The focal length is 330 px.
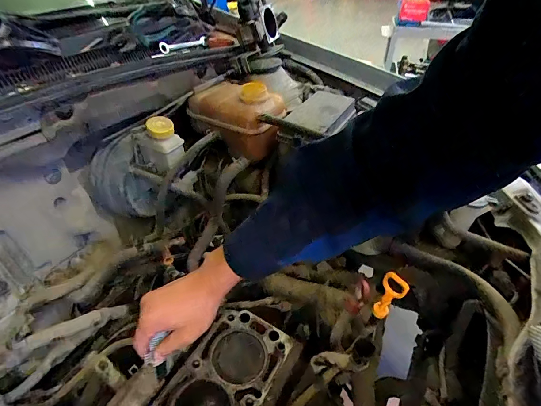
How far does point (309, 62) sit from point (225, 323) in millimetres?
706

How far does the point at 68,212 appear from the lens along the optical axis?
2.171 feet

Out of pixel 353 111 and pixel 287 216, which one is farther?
pixel 353 111

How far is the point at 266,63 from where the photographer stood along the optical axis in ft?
2.669

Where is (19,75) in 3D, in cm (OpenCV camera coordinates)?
(-38.0, -19.2, 49.2)

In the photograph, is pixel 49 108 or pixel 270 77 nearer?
pixel 49 108

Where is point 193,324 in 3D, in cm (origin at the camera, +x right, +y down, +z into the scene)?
(-9.6, 15.2, 40.7)

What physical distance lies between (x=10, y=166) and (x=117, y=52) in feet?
0.906

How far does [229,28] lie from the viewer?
95.6 centimetres

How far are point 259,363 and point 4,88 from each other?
0.568m

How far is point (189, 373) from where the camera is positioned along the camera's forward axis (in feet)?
1.639

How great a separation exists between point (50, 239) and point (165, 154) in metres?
0.285

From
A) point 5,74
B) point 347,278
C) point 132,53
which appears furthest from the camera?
point 347,278

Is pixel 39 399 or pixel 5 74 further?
pixel 39 399

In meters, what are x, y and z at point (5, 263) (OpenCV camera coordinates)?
(-0.471, 0.108, 0.579)

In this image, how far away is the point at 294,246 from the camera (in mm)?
400

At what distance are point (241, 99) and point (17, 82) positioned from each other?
37.4 cm

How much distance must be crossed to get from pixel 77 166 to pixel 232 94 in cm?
36.0

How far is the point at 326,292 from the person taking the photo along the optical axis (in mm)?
598

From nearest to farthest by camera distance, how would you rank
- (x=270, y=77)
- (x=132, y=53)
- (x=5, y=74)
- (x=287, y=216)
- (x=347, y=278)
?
1. (x=287, y=216)
2. (x=5, y=74)
3. (x=132, y=53)
4. (x=347, y=278)
5. (x=270, y=77)

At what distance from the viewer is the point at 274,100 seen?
0.701 metres

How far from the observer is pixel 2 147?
0.479 m

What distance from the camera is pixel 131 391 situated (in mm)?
472
